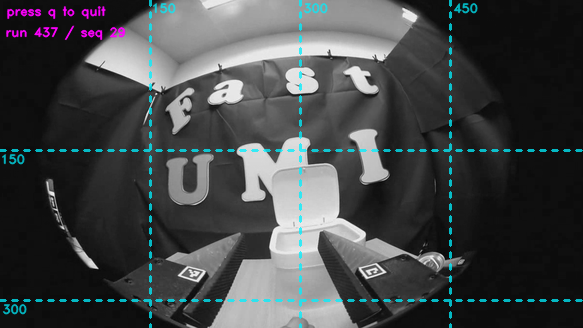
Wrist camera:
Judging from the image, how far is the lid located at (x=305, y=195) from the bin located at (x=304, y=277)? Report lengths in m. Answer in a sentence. The lid located at (x=305, y=195) and the bin located at (x=304, y=277) sit about 0.246 m from each other.
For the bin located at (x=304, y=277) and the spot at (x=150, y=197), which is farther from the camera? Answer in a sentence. Comparing how far the bin located at (x=304, y=277) and the spot at (x=150, y=197) are from the camera, the farther is the spot at (x=150, y=197).
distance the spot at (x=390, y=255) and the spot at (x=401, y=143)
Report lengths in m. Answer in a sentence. The actual distance between the spot at (x=390, y=255) and the spot at (x=401, y=143) is close to 0.630 m.
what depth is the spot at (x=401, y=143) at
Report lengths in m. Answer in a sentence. Along the camera's viewing axis, the spot at (x=401, y=143) is 0.687 m out.
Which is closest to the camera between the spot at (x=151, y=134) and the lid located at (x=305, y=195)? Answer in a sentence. Between the lid located at (x=305, y=195) and the spot at (x=151, y=134), the nearer to the camera turns out to be the lid located at (x=305, y=195).
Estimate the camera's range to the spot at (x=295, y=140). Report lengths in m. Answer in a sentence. The spot at (x=295, y=140) has a depth from the camera of 0.729 m.
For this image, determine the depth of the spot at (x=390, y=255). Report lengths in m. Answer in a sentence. The spot at (x=390, y=255) lies at roughly 0.438 m from the camera.
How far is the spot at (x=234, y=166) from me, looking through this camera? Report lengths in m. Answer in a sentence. In camera coordinates, the spot at (x=234, y=166) has a depth of 0.689 m.
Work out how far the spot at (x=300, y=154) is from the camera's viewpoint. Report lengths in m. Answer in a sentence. The range from the camera to the spot at (x=300, y=154) is 0.709 m.
